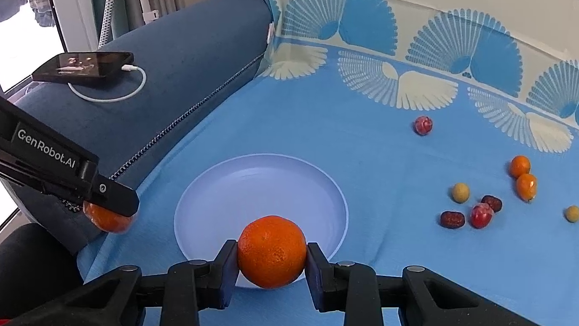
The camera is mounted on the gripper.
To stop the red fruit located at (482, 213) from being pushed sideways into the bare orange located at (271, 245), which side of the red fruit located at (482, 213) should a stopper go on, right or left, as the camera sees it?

Left

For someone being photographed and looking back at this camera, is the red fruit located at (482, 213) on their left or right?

Left

